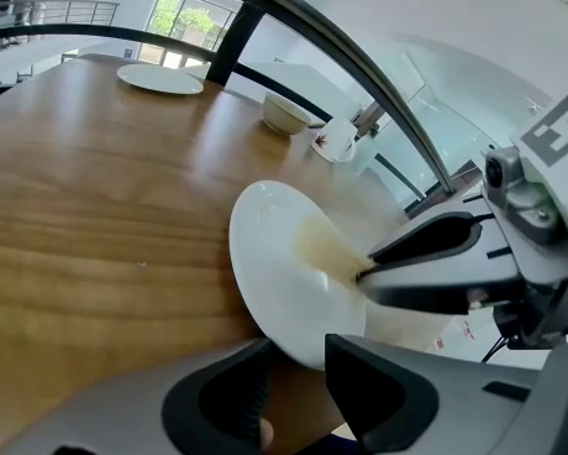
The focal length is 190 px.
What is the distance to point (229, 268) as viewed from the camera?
0.125m

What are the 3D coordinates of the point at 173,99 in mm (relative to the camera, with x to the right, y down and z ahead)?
(-163, -192, 235)

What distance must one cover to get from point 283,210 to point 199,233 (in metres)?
0.080

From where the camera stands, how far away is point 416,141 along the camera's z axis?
2.413 ft

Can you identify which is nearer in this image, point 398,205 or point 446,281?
point 446,281

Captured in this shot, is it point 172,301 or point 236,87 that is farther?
point 236,87

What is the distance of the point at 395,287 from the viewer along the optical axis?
98 millimetres

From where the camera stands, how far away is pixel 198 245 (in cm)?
12.4

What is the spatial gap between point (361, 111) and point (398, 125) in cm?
192.4

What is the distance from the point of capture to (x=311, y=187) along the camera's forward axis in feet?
0.920

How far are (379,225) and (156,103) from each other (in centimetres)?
42.5

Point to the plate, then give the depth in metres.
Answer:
(266, 259), 0.137 metres

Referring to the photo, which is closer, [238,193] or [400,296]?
[400,296]

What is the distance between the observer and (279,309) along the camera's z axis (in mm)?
114

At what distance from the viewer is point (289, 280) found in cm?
13.7

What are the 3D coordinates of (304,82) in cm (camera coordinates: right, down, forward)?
(18.8, -151.6, 172.0)

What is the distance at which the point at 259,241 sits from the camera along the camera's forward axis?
14.2cm

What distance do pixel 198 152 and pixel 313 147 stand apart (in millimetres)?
301
